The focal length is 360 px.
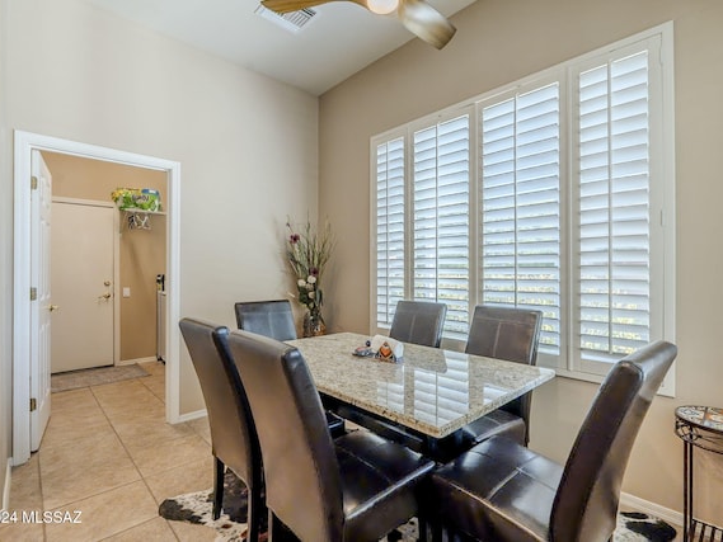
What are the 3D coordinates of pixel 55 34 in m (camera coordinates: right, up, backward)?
(-2.21, 1.71, -2.74)

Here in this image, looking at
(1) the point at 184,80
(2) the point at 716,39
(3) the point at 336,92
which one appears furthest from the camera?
(3) the point at 336,92

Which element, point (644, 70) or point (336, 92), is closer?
point (644, 70)

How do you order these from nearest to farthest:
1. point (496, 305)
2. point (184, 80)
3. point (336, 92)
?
1. point (496, 305)
2. point (184, 80)
3. point (336, 92)

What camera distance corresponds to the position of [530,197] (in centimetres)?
235

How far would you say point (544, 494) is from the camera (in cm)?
121

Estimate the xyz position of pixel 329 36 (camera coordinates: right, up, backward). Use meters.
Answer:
(-0.27, 2.05, -3.19)

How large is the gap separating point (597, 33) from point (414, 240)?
182 cm

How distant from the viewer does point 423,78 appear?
3.12m

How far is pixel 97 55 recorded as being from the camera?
2.91 m

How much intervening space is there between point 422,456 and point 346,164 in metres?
3.14

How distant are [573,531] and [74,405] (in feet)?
14.3

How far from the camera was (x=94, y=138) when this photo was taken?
9.51 ft

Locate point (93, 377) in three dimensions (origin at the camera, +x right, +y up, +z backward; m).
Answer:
(-3.26, -1.30, -4.60)

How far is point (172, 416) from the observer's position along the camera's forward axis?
129 inches

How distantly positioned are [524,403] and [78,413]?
386 centimetres

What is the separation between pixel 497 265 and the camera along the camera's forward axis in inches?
99.8

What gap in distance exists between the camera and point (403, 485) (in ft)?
4.34

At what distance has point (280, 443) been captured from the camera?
1.25m

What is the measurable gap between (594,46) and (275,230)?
3093 mm

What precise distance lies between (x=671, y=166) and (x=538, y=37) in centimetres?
124

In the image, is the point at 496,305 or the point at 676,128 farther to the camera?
the point at 496,305

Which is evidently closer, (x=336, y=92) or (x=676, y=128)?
(x=676, y=128)
